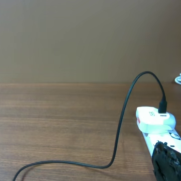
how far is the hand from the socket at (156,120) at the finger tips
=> 10.9 in
